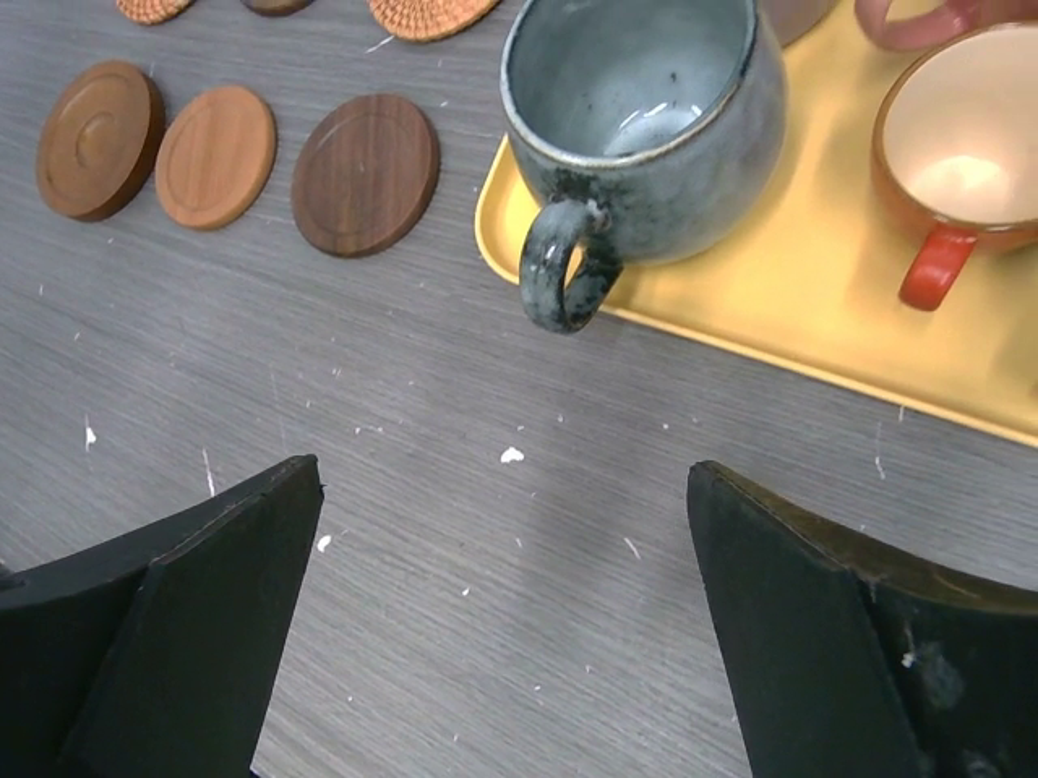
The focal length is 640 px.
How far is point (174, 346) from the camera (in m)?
0.373
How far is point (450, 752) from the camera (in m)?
0.272
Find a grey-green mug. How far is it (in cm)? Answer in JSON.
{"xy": [646, 106], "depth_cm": 26.7}
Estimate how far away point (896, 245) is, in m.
0.234
